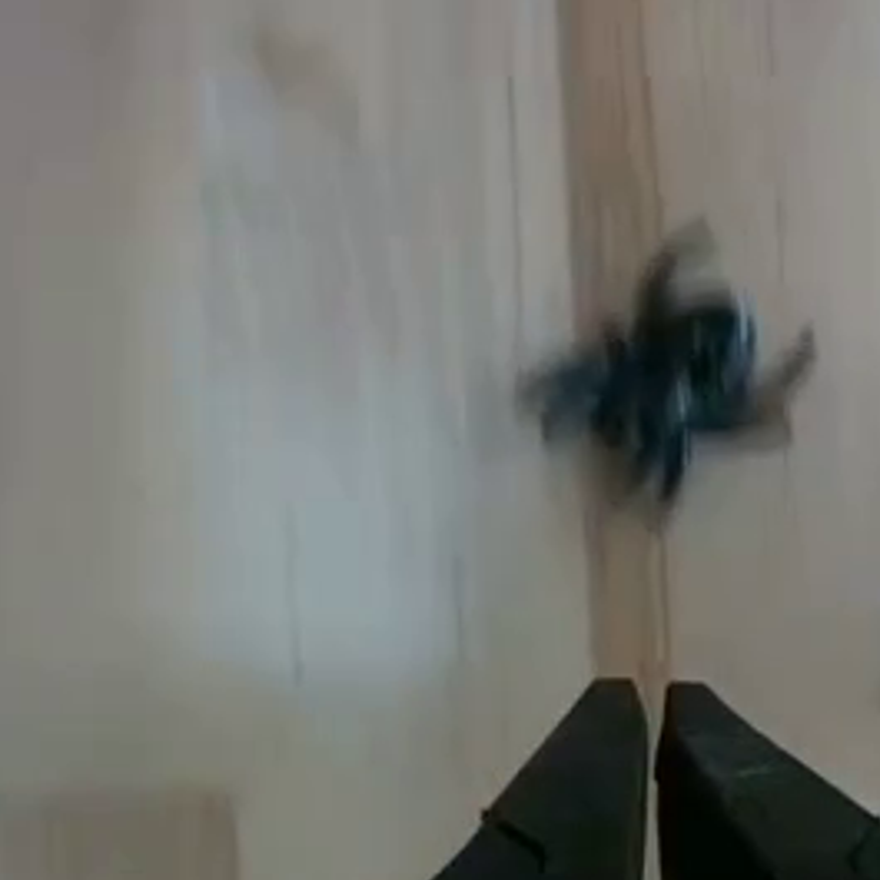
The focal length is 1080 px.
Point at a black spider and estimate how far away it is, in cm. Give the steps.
Pixel: (652, 376)
Opposite edges: (612, 317), (731, 442)
Size in pixels = sqrt((731 - 612)^2 + (442 - 317)^2) = 173 px
Actual size ≈ 2.1 cm
Distance = focal length * actual size / size in pixels = 1080 * 2.1 / 173 = 13.1 cm
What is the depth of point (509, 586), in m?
0.129
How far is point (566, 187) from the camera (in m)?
0.129
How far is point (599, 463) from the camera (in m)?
0.129
